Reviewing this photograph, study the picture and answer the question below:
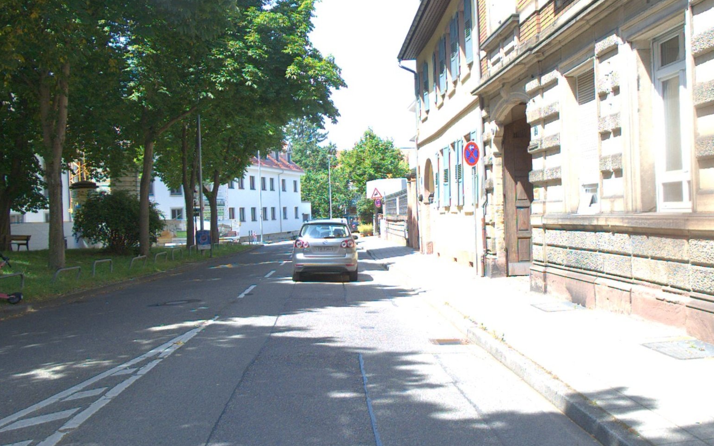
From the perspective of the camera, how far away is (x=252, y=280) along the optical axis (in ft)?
69.1

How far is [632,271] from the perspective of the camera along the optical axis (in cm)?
1001

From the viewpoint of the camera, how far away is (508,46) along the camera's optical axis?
15.4m

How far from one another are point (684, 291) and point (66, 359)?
7.40 metres

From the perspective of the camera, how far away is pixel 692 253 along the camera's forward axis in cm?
841

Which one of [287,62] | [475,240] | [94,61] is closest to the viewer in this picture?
[475,240]

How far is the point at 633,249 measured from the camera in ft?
32.7

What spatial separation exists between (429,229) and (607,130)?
20.0 m

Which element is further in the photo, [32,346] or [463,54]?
[463,54]

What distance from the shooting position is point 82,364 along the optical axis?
28.3 feet

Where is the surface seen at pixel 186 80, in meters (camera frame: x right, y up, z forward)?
(-7.32, 5.82, 32.00)

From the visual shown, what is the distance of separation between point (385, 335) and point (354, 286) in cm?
797

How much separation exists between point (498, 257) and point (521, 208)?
48.4 inches

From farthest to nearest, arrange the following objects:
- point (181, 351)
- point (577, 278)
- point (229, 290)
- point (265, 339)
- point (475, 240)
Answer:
1. point (475, 240)
2. point (229, 290)
3. point (577, 278)
4. point (265, 339)
5. point (181, 351)

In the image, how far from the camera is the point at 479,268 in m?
19.3

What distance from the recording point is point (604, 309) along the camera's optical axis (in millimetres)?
10914

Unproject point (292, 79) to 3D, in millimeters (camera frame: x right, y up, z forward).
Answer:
(-2474, 5295, 28892)

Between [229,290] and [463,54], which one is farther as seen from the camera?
[463,54]

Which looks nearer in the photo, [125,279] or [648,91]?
[648,91]

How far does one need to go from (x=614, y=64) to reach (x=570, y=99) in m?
1.99

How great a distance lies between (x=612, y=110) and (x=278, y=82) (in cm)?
2120

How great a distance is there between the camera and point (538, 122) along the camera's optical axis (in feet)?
44.8

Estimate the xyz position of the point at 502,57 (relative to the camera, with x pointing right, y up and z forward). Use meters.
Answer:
(3.10, 3.37, 15.92)
